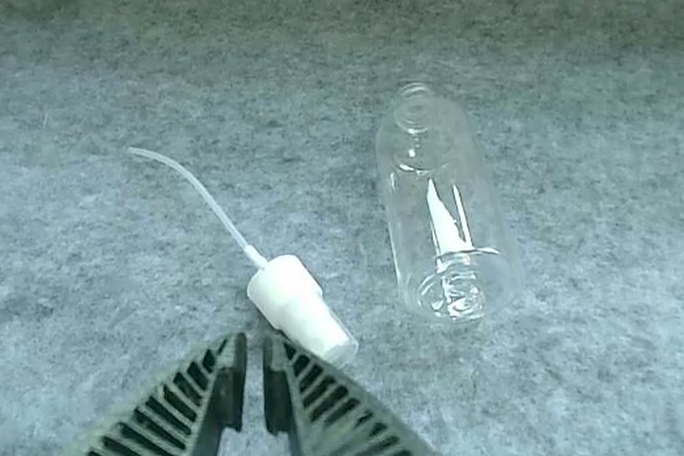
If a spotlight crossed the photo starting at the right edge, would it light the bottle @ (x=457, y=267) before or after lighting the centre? Before.
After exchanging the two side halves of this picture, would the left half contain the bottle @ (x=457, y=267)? Yes.
